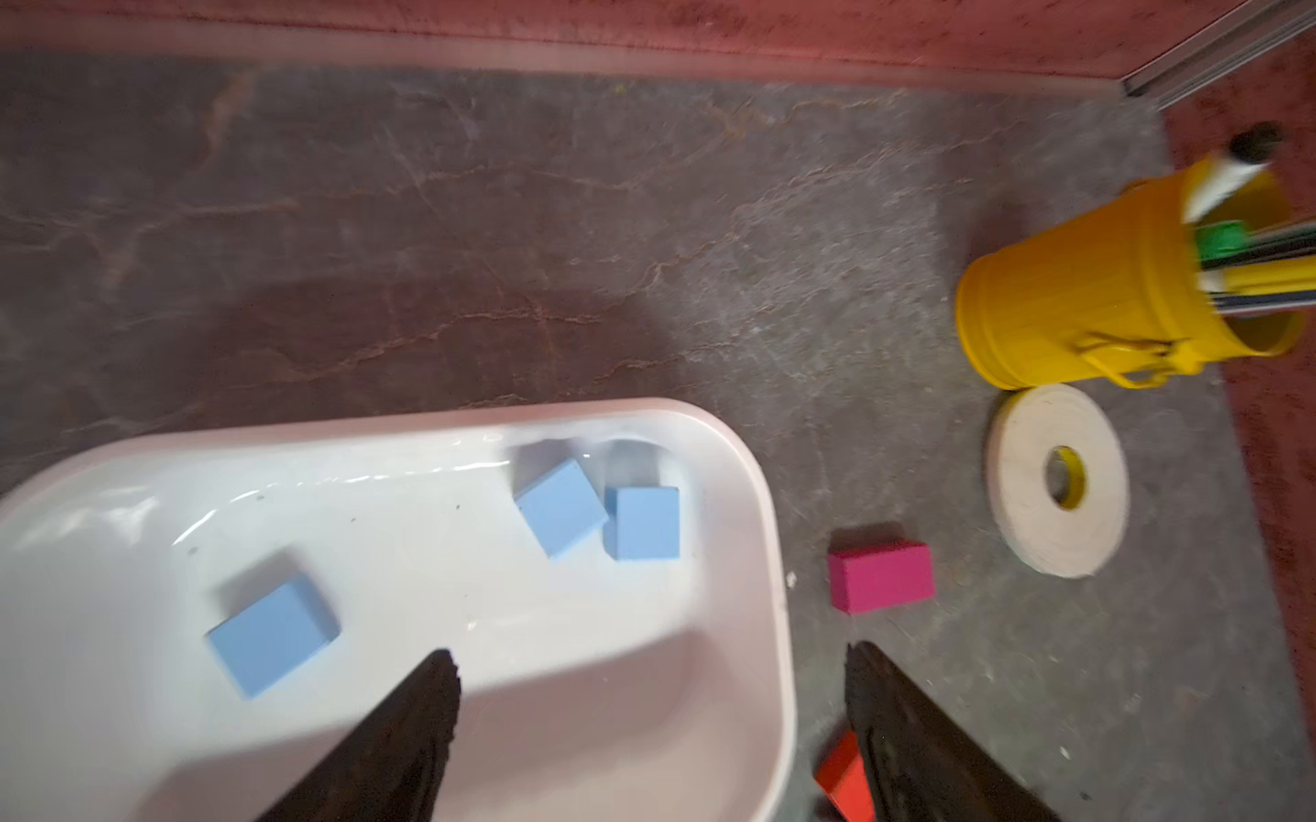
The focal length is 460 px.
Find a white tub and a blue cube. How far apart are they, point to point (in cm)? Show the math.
White tub: pixel (628, 692), depth ≈ 22.2 cm
Blue cube: pixel (641, 535), depth ≈ 20.3 cm
Difference across the image ≈ 7.6 cm
Depth difference = 22.2 − 20.3 = 1.9 cm
Straight-line distance = √(difference across the image² + depth difference²) = √(7.6² + 1.9²) = 7.8 cm
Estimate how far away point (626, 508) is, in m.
0.202
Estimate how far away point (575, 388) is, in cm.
23.4
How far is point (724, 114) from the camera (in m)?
0.278
